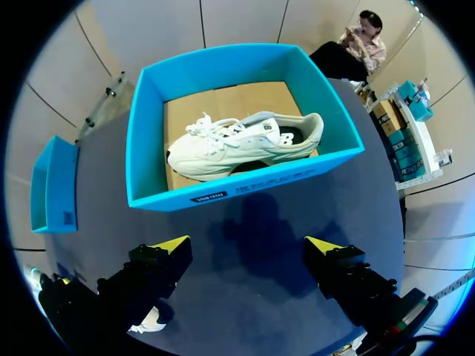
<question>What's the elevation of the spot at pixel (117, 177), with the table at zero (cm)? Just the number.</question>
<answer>0.0</answer>
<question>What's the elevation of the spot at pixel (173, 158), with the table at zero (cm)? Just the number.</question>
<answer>6.5</answer>
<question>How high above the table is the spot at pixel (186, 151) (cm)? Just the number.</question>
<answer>7.2</answer>
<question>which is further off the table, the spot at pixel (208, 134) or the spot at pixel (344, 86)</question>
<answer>spot at pixel (208, 134)</answer>
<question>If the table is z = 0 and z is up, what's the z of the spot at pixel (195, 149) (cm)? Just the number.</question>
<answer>7.6</answer>
